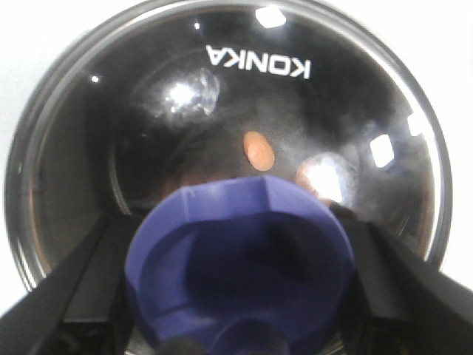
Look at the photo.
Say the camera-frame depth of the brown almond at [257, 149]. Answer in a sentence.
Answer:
The distance from the camera to the brown almond at [257, 149] is 174mm.
